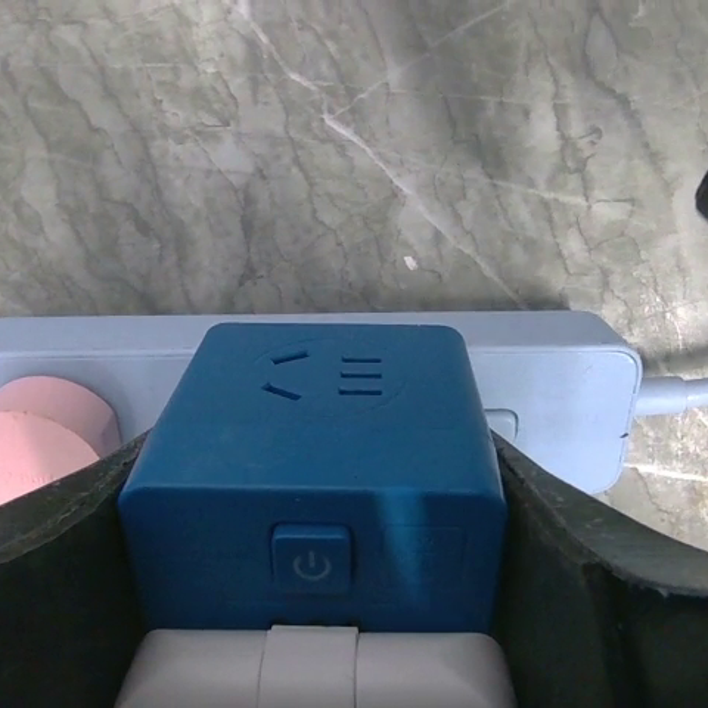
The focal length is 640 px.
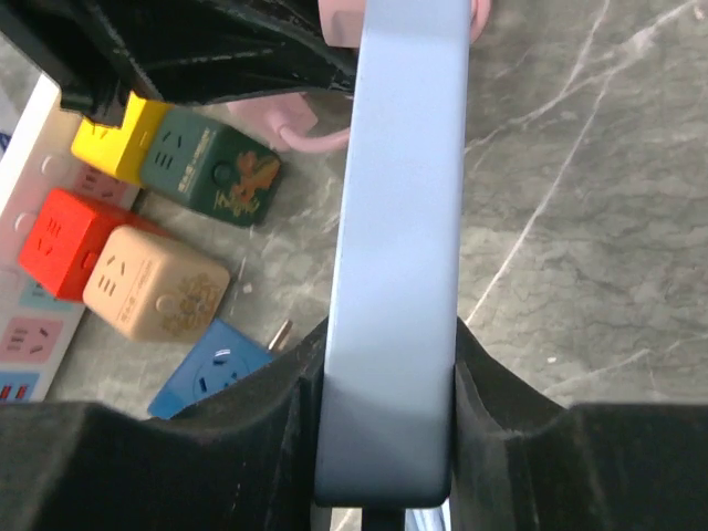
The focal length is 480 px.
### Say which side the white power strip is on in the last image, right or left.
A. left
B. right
A

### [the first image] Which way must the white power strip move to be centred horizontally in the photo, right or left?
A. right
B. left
B

